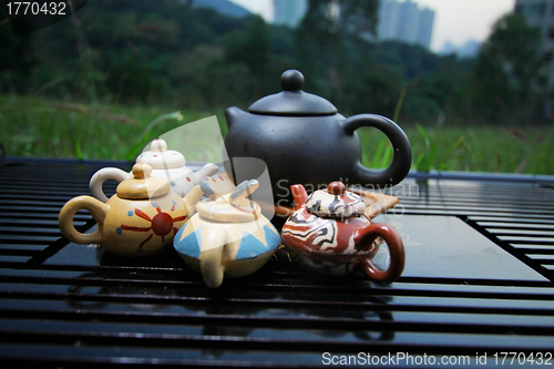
Prompt: What is the true length of the yellow teapot with sun design seen at (x=133, y=215), not its size in pixels? [millimeters] No need to be exact. Just the number.
Response: 83

Prompt: What's the physical length of the small white teapot seen at (x=160, y=168)? [millimeters] No need to be exact. Just the number.
Response: 84

Prompt: Which would need a longer box to fit in, the large dark clay teapot seen at (x=307, y=143) or the clay teapot lid seen at (x=293, y=100)?
Response: large dark clay teapot

